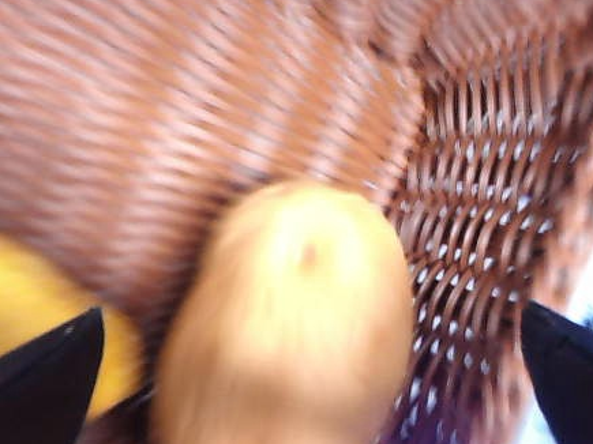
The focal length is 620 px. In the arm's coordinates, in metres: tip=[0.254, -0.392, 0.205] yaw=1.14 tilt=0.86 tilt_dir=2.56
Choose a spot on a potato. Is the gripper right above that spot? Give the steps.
Potato: at (284, 343)
Where the gripper would land: (282, 380)
Error right in the picture ≈ 0.000 m
Error up in the picture ≈ 0.010 m
Picture right, in the arm's axes = (cos(yaw), sin(yaw)) = (cos(1.14), sin(1.14)) = (0.418, 0.909)
Picture up, in the arm's axes = (-sin(yaw), cos(yaw)) = (-0.909, 0.418)
Move = error right × picture right + error up × picture up = 0.000 × (0.418, 0.909) + 0.010 × (-0.909, 0.418) = (-0.009, 0.004) m
New position = tip + move = (0.254, -0.392) + (-0.009, 0.004) = (0.245, -0.388) m
Length of the move = √((-0.009)² + 0.004²) = 0.010 m
Lined up (within 0.02 m)? 0.010 < 0.02, so yes
